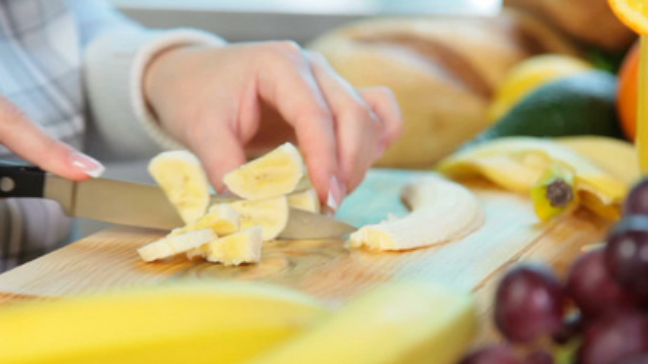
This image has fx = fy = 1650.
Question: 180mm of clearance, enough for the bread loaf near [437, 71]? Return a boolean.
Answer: true

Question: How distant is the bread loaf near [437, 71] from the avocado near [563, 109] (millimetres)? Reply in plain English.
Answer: About 214mm, straight-line.

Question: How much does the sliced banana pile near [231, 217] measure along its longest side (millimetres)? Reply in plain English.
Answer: About 91mm.

